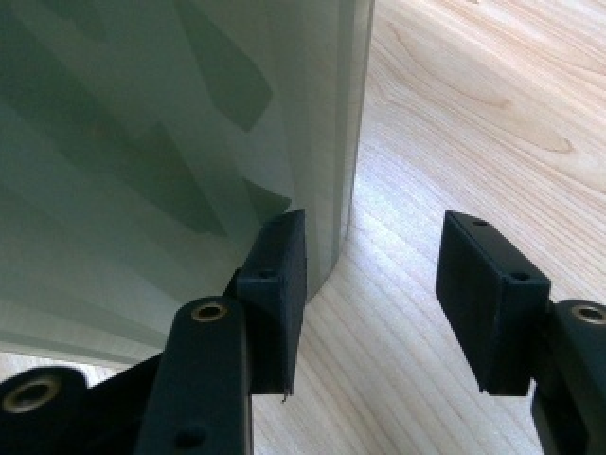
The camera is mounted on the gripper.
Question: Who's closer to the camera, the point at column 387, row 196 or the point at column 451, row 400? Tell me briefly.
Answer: The point at column 451, row 400 is closer to the camera.

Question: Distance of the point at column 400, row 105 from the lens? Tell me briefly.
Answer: 23.0 cm from the camera.

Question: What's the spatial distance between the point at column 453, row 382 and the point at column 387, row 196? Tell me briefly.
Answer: Estimated: 9.0 cm.

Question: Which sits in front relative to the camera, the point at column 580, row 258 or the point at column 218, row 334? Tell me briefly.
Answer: The point at column 218, row 334 is closer.

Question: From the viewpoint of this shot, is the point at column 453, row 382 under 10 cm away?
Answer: No

